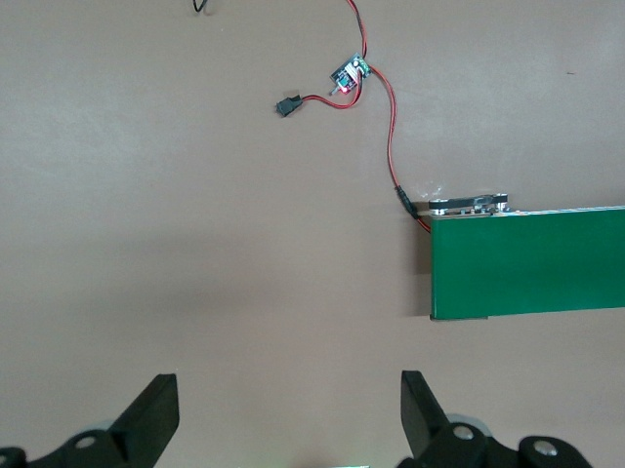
* **distance between pixel [522, 227] and pixel [560, 308] (centimetres):** 13.6
* **range pixel [300, 20] to pixel [513, 149] (centimetres):** 37.1
* **pixel [300, 20] depth from viewpoint (centimetres):** 53.9
